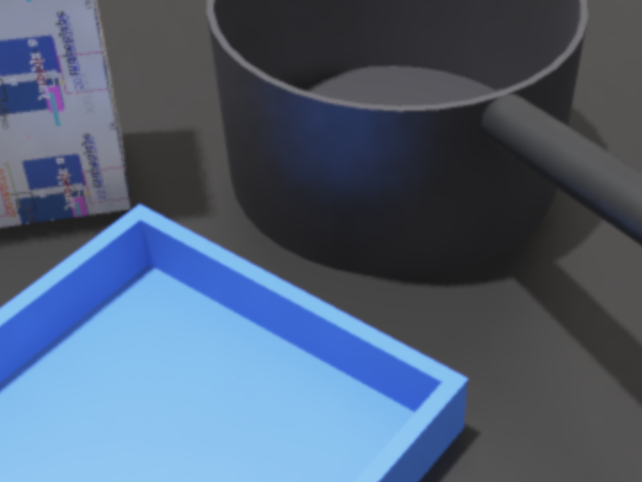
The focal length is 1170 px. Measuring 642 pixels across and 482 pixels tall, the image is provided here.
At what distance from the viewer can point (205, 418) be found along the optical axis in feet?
1.55

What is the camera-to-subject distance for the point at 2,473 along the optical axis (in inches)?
17.97

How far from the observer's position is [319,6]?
61.5cm

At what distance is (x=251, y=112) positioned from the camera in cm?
50.6

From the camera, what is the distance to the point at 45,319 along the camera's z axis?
0.50m

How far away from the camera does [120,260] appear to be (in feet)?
1.71
